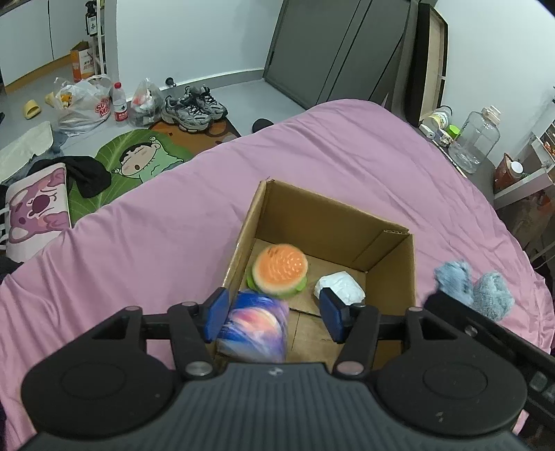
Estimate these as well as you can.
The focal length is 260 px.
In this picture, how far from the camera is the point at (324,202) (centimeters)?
23.2
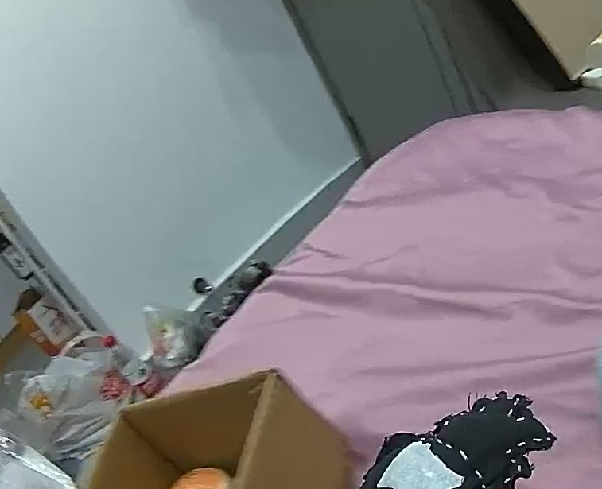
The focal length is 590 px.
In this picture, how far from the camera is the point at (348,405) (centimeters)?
41.7
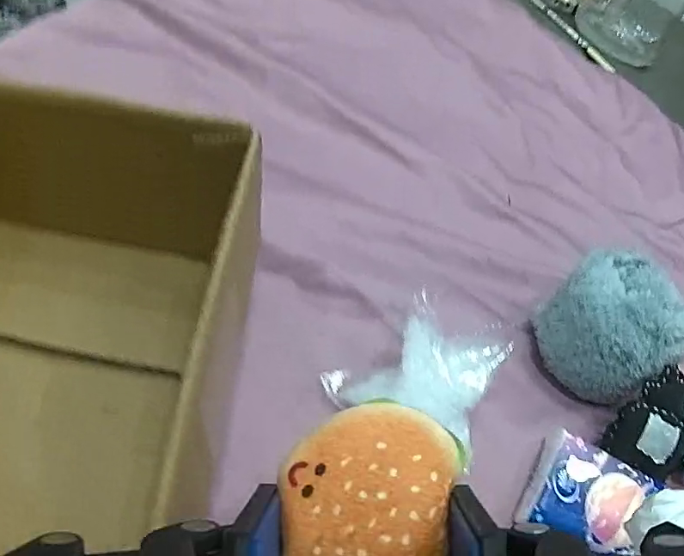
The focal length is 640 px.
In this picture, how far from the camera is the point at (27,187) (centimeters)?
29.8
